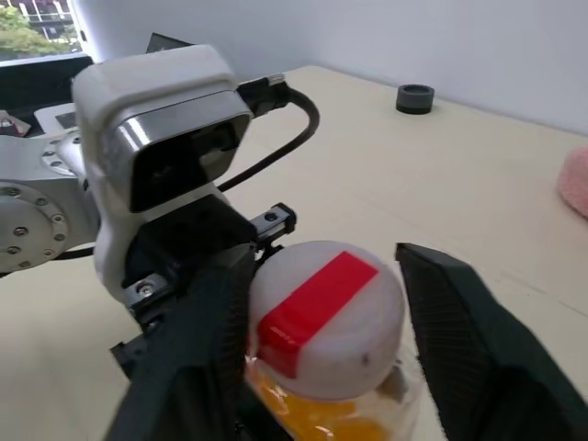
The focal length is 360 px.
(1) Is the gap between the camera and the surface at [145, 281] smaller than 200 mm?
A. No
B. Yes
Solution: B. Yes
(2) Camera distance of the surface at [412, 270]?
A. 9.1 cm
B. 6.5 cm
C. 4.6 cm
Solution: A. 9.1 cm
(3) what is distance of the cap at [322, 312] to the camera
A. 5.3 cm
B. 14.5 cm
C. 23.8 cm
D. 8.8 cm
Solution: D. 8.8 cm
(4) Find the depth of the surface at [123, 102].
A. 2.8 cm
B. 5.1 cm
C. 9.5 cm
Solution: C. 9.5 cm
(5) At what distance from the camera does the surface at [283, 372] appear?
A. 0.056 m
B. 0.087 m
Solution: B. 0.087 m
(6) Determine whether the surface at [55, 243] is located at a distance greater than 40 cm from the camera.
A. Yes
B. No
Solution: B. No
